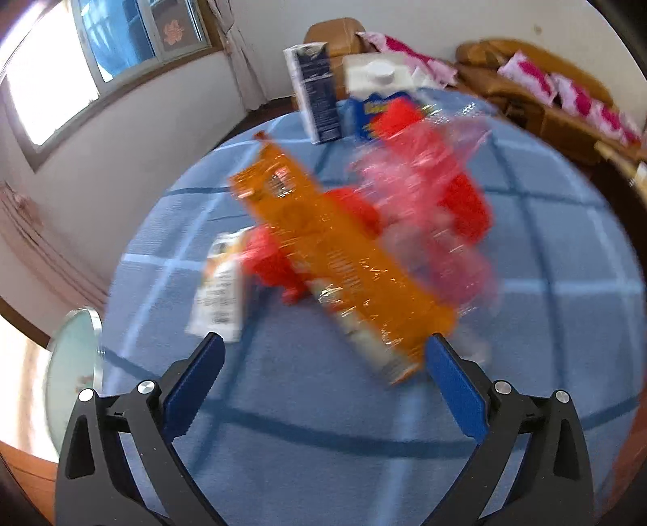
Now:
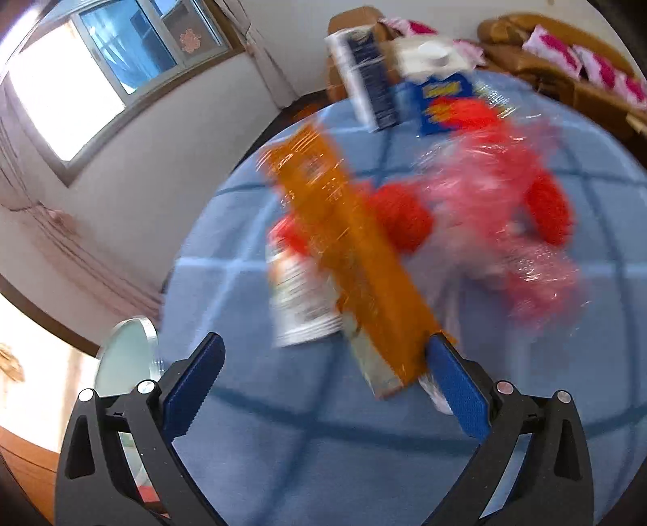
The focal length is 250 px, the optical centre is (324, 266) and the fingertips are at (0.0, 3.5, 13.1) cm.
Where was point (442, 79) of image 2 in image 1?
[384, 97]
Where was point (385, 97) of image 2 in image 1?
[329, 112]
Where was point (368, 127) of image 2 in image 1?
[312, 140]
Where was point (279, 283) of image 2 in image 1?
[205, 283]
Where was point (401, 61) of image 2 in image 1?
[347, 78]
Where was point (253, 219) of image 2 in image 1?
[192, 221]
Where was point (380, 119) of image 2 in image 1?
[322, 133]
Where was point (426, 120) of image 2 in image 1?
[366, 136]
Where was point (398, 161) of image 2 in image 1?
[332, 173]
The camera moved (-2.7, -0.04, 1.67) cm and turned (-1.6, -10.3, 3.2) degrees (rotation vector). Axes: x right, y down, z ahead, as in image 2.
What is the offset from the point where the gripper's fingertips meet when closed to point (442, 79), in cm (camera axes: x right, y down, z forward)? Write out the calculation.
In image 1: (384, 97)
Lens distortion: too large to triangulate
Estimated depth ≈ 17.4 cm
Right of the camera ≈ 11.6 cm
Down from the camera ≈ -18.3 cm
Offset = (right, down, depth) - fingertips = (11.6, -18.3, 17.4) - (0.0, 3.5, 13.1) = (11.6, -21.8, 4.3) cm
Would the fingertips close on that exact spot? no
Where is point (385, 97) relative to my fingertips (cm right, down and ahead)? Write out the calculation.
In image 1: (329, 112)
Lens distortion: too large to triangulate
Estimated depth ≈ 23.1 cm
Right of the camera ≈ 7.0 cm
Down from the camera ≈ -19.1 cm
Offset = (right, down, depth) - fingertips = (7.0, -19.1, 23.1) - (0.0, 3.5, 13.1) = (7.0, -22.6, 10.0) cm
Would the fingertips close on that exact spot? no
